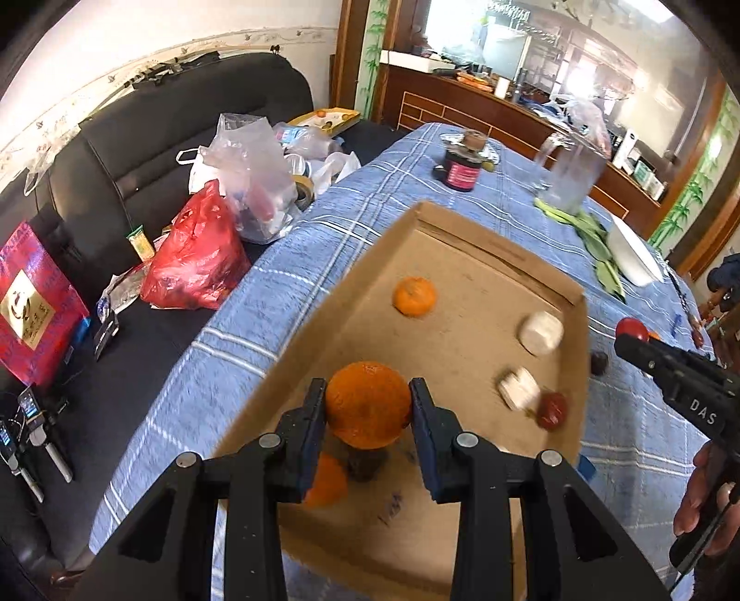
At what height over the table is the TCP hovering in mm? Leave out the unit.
55
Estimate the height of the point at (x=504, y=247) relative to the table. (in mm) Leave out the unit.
27
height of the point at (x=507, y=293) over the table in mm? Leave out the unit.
0
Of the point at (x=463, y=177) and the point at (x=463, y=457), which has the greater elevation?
point at (x=463, y=457)
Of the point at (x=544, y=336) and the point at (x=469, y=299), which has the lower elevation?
point at (x=469, y=299)
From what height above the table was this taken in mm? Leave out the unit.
182
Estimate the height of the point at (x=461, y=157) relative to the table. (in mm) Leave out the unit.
44
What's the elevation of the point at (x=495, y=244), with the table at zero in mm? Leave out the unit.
25
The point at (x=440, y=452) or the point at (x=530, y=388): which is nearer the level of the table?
point at (x=530, y=388)
